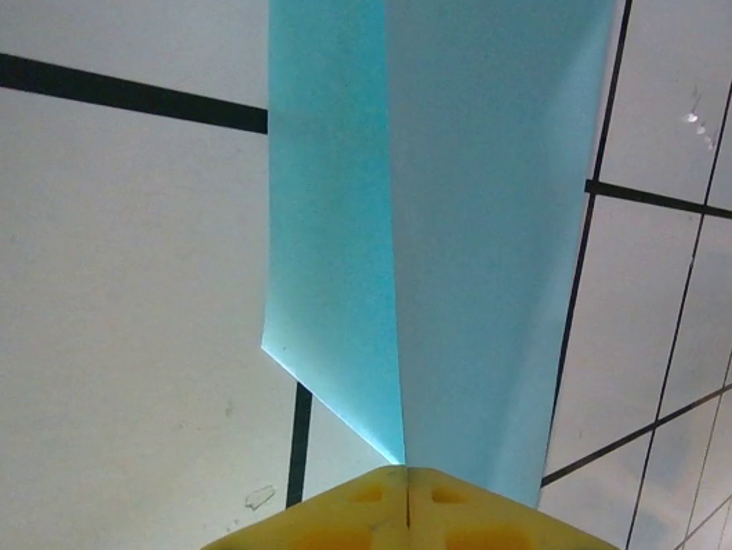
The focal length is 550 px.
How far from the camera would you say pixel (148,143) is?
3.2 inches
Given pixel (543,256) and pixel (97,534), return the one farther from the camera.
pixel (543,256)
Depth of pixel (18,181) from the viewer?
2.8 inches
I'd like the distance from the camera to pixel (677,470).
11.2 inches
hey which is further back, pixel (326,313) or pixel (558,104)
pixel (558,104)
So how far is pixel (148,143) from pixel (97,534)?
2.4 inches
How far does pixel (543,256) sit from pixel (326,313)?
3.0 inches
